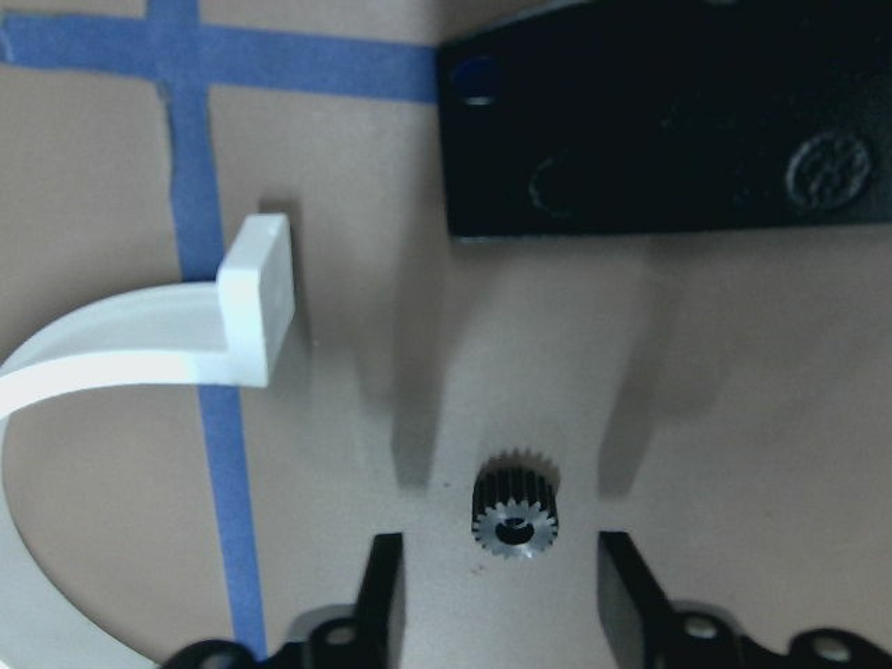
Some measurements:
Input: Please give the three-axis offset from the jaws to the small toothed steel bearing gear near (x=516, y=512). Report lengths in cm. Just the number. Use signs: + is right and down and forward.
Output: [0.4, -1.6, -0.3]
